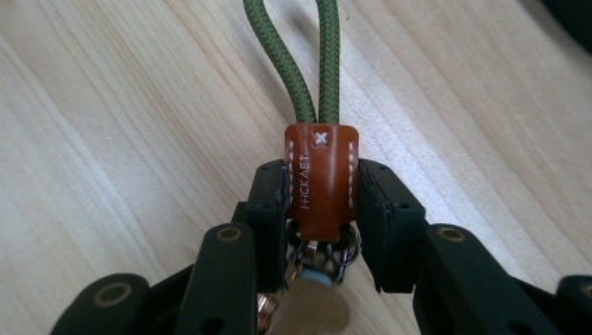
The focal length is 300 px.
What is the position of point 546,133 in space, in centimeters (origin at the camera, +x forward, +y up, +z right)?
(12.6, 1.4, 10.5)

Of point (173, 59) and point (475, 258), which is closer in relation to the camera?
point (475, 258)

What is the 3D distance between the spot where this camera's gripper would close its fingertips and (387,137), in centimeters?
3.9

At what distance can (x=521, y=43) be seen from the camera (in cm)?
12.7

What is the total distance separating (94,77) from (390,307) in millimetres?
163

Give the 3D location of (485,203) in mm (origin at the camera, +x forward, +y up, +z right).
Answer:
(127, -15, 80)

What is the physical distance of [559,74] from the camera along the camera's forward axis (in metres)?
0.126

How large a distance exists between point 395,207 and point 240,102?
0.083m

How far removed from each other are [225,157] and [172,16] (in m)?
0.067

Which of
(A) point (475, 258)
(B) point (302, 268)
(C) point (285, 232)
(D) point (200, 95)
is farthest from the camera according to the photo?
(D) point (200, 95)

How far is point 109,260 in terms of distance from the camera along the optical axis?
0.133m

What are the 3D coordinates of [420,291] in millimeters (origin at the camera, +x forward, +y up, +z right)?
(73, -30, 30)

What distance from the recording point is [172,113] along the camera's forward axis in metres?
0.132

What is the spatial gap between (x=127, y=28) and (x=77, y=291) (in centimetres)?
11.8

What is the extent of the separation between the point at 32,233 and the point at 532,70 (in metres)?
0.228

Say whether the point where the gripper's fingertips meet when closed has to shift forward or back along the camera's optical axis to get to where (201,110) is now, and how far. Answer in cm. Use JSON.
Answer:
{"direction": "forward", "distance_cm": 1.9}

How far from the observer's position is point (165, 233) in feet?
0.432

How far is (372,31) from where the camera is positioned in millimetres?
129

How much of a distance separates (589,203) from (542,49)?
6.7 cm

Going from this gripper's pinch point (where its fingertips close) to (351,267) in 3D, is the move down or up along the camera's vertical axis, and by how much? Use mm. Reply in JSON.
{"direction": "down", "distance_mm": 36}

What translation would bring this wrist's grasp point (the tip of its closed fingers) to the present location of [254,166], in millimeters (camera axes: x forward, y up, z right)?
(18, 7, -26)

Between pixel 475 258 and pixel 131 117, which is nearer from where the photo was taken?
pixel 475 258

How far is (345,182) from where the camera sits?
94 mm

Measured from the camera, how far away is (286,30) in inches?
5.13

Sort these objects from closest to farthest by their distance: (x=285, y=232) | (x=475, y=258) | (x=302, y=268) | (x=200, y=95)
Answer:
(x=475, y=258) < (x=285, y=232) < (x=302, y=268) < (x=200, y=95)

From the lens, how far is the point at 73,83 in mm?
134

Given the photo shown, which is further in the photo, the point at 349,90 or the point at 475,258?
the point at 349,90
